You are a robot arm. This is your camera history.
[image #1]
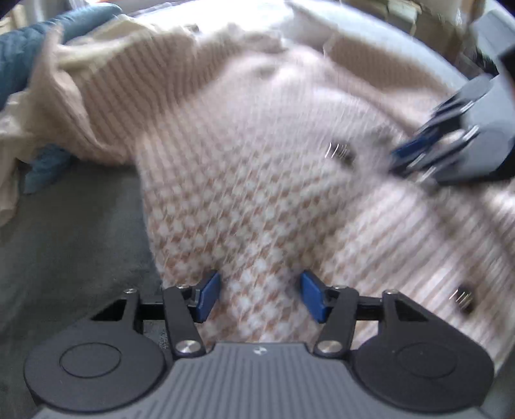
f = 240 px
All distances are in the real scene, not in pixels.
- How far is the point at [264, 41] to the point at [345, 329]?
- 17.5 inches
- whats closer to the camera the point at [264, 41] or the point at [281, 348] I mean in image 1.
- the point at [281, 348]
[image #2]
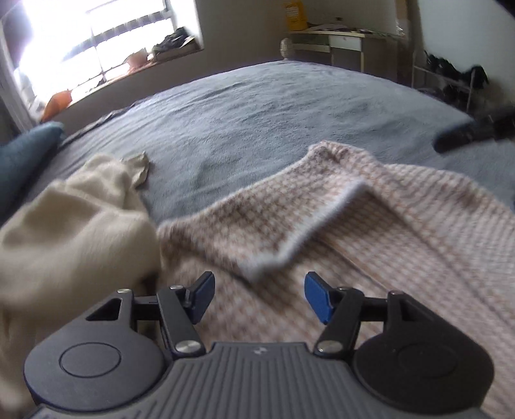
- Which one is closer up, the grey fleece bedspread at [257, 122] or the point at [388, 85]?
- the grey fleece bedspread at [257, 122]
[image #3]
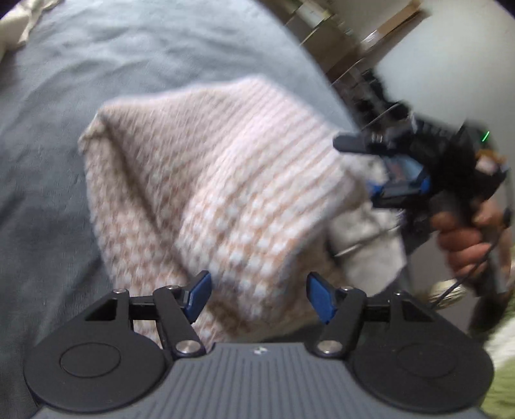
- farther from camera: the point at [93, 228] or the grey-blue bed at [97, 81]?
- the grey-blue bed at [97, 81]
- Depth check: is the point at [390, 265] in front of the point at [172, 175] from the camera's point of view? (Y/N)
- N
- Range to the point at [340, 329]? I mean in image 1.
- 2.7 inches
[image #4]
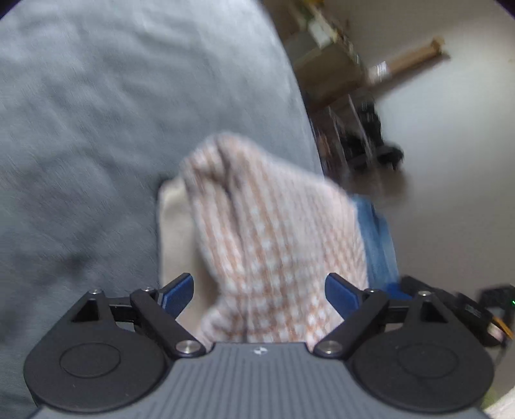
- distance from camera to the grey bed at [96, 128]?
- 8.6 inches
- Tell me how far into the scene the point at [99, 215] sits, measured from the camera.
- 8.0 inches
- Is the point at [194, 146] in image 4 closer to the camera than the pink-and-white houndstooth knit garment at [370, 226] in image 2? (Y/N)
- N
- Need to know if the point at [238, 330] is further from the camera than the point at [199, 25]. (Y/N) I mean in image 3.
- N
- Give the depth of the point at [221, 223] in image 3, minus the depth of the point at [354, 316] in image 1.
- 4.1 inches
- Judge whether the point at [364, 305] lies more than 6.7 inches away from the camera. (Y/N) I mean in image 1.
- N
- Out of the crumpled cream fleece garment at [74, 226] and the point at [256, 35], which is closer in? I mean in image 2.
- the crumpled cream fleece garment at [74, 226]
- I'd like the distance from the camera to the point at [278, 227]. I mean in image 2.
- 8.8 inches
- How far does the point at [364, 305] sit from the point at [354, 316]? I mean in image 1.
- 0.6 inches
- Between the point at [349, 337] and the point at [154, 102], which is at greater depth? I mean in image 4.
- the point at [154, 102]
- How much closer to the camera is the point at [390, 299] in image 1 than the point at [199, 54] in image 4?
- 11.8 inches
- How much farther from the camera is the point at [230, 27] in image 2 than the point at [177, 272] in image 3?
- 47.2 inches
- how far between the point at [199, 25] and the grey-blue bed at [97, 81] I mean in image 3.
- 13.8 inches
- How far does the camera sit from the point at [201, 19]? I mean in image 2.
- 50.3 inches
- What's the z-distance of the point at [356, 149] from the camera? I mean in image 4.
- 50.7 inches
